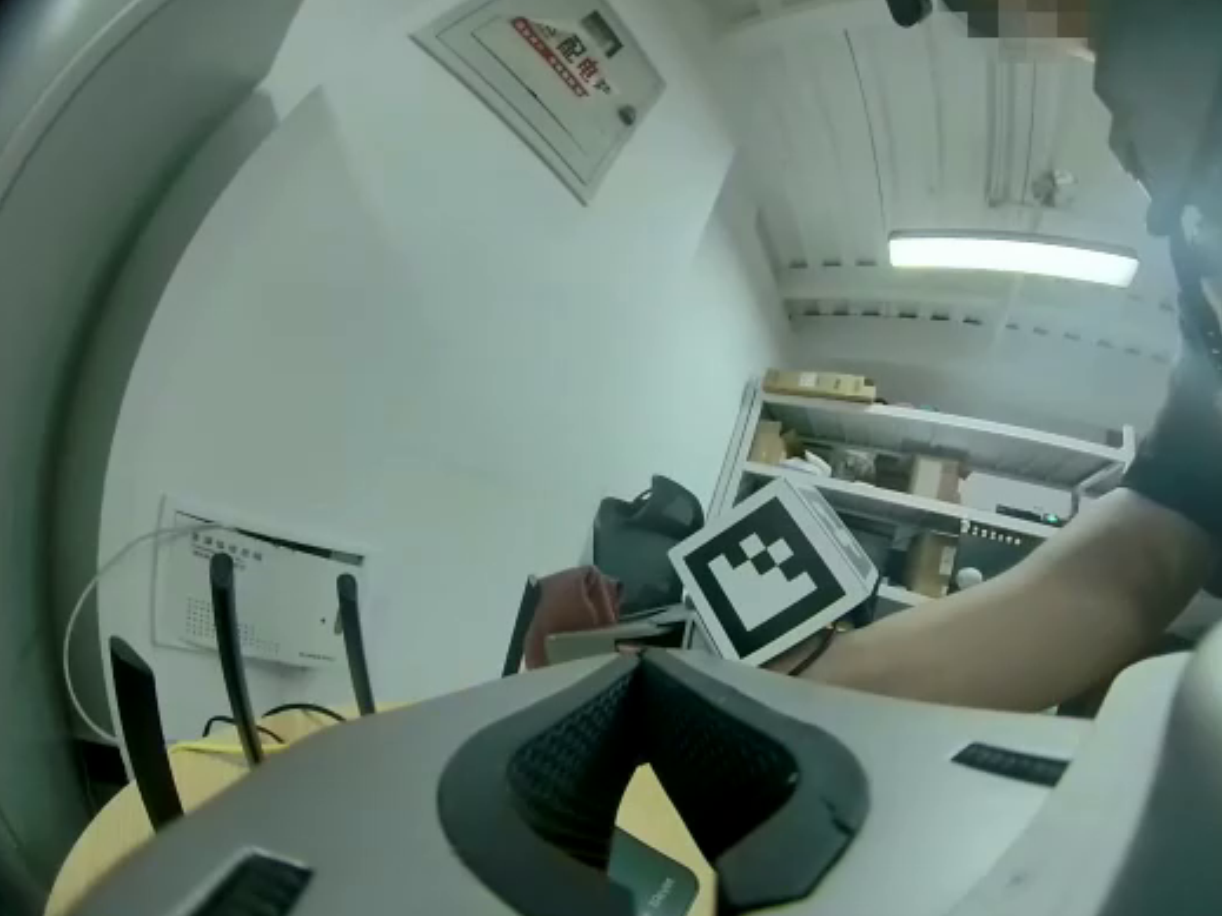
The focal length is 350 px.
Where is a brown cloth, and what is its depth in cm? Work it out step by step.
Position in the image: (582, 599)
Endpoints: (528, 630), (613, 579)
Apparent size = √((613 − 528)² + (630 − 579)²) = 99 px
Actual size ≈ 6.6 cm
Distance = focal length × actual size / apparent size = 350 × 6.6 / 99 = 23.3 cm
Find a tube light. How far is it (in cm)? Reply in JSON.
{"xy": [912, 250], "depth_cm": 122.4}
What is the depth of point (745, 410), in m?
1.998
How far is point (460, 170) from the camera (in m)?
0.444
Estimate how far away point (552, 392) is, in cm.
70.6
